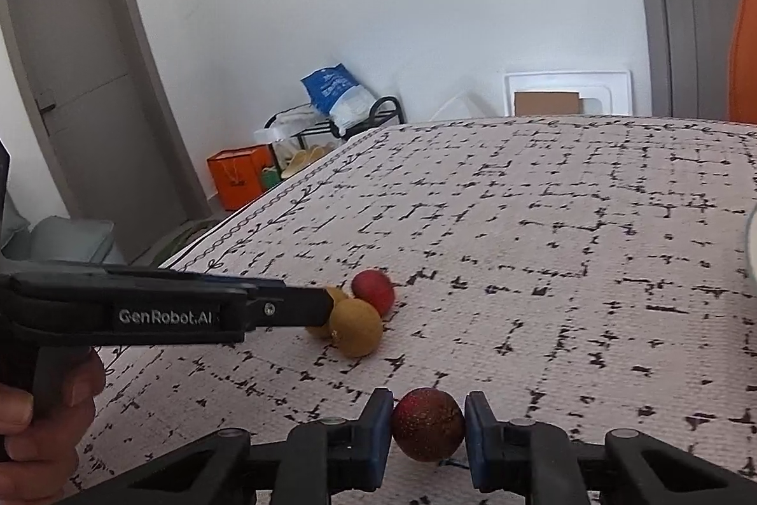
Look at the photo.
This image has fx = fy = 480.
Operator: To be at the small red fruit near x=371, y=284, must the dark red fruit near x=427, y=422 go farther from the camera or closer to it?
Robot: Farther
Operator: Would the small yellow fruit near x=356, y=324 turn out too wide for fingers spreading to 2 inches? True or false?
Robot: False
Operator: how far and which way, in camera directions (left/right, up/down, forward/back), is the dark red fruit near x=427, y=422 from the small yellow fruit near x=356, y=324? Report lengths in inches.
Robot: 1.3 inches right / 0.7 inches down / 3.7 inches back
Operator: Down or up: in the picture, where is the small red fruit near x=371, y=284 compared with the dark red fruit near x=427, y=422?
Robot: Up
